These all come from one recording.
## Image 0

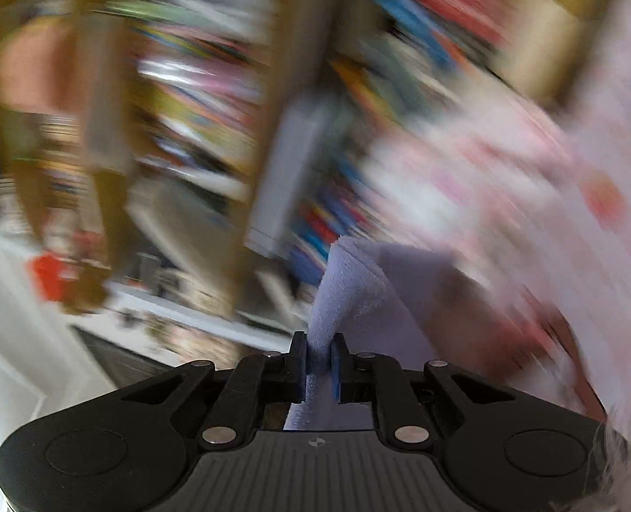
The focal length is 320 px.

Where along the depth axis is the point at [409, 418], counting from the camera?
approx. 0.061 m
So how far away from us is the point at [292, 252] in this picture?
approx. 0.601 m
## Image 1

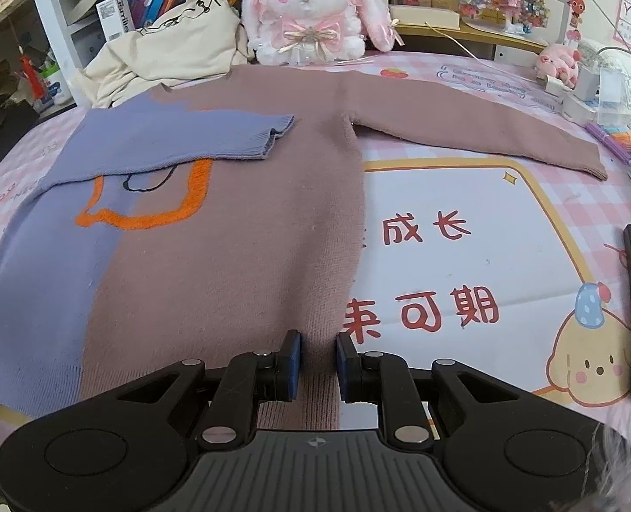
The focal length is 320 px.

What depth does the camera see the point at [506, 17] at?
approx. 0.407 m
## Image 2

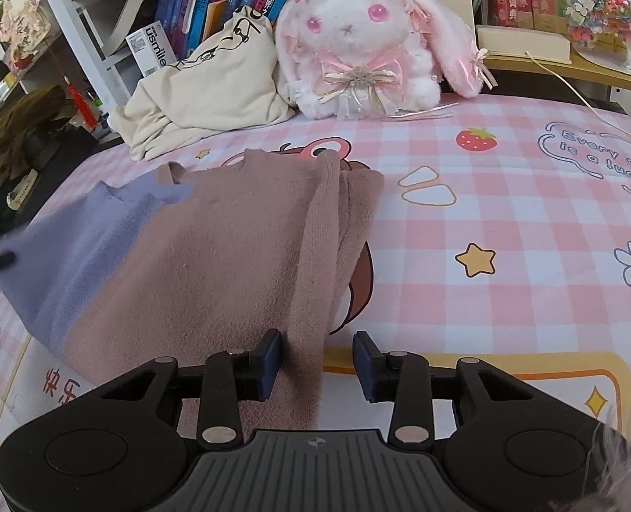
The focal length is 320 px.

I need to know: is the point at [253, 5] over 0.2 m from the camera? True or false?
true
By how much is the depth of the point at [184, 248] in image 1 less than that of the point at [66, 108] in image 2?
0.359 m
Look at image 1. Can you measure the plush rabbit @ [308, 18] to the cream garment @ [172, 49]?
approx. 0.228 m
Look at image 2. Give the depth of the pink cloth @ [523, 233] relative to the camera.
approx. 0.183 m
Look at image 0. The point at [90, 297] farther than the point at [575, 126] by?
approx. 0.377 m
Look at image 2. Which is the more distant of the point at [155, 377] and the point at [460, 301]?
the point at [460, 301]
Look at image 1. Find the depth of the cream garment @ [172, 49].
approx. 0.414 m
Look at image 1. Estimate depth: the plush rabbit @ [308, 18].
approx. 0.354 m
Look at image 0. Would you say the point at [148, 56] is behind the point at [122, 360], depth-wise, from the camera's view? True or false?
false
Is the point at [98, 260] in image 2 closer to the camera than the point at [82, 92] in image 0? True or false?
true
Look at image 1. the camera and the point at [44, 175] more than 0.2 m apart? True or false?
true
